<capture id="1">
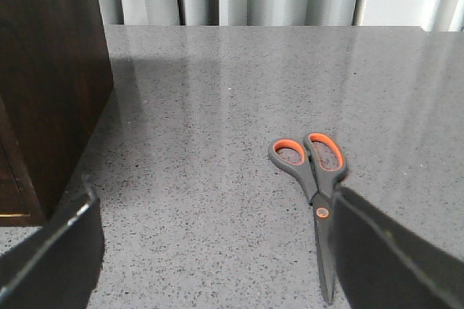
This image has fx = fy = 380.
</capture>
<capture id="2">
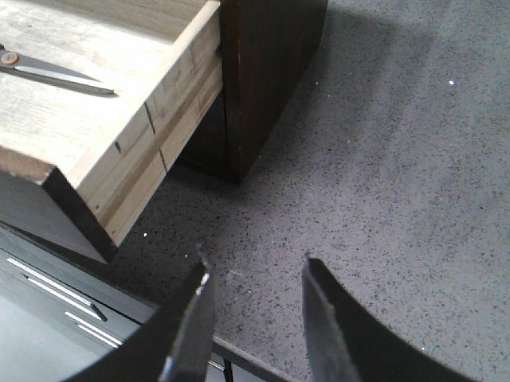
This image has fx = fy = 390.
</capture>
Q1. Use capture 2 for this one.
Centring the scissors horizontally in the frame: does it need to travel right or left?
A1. right

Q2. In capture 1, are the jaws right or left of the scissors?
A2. left

